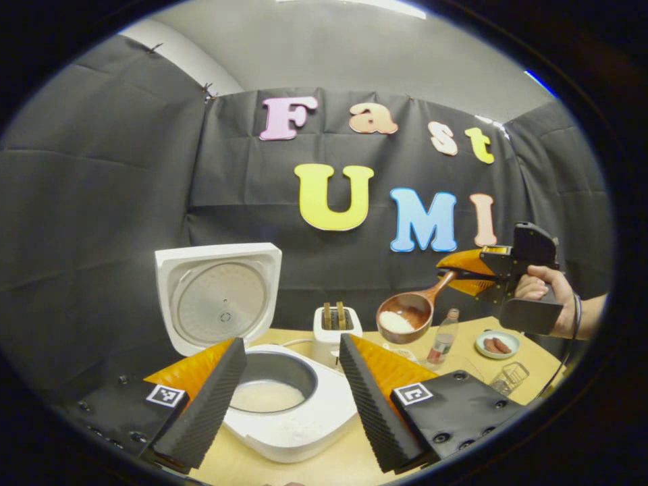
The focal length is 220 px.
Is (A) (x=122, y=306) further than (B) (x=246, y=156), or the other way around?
(B) (x=246, y=156)

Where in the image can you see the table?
(470, 338)

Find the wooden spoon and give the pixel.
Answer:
(408, 316)

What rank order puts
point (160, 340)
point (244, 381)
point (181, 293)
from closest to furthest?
point (181, 293) → point (244, 381) → point (160, 340)

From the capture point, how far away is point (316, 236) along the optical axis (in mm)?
928

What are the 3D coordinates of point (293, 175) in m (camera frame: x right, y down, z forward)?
(-0.129, -0.349, 0.922)

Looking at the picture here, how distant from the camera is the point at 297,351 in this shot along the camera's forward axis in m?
0.663

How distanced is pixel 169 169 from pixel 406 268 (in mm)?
1181

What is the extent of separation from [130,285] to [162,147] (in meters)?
0.650

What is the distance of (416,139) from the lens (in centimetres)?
94.0

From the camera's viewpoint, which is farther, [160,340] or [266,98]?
[266,98]

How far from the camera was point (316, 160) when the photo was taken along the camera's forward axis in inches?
36.83

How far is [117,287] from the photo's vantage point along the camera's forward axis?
0.459 meters

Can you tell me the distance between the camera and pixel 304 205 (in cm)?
92.0

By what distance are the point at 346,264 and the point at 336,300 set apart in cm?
19.0

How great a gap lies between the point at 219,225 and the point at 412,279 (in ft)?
3.092

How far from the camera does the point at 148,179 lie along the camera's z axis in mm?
587

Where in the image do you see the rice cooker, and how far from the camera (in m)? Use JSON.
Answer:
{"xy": [292, 399], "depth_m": 0.357}

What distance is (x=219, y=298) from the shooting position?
1.132 feet

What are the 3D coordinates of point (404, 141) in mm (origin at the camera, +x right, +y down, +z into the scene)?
(435, -586, 943)
